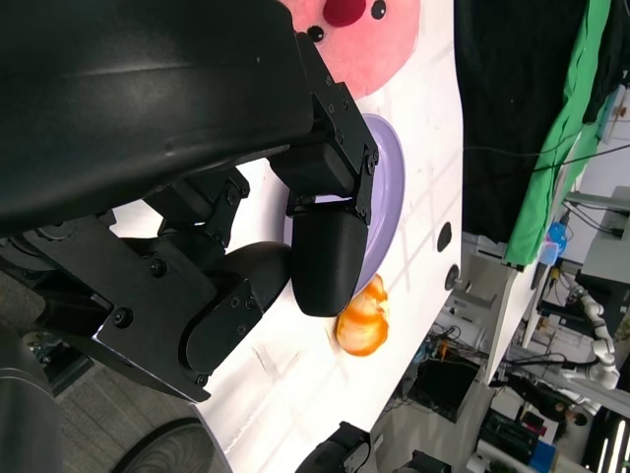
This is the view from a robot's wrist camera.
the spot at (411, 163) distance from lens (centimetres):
52
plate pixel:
(389, 188)
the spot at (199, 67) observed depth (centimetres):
7
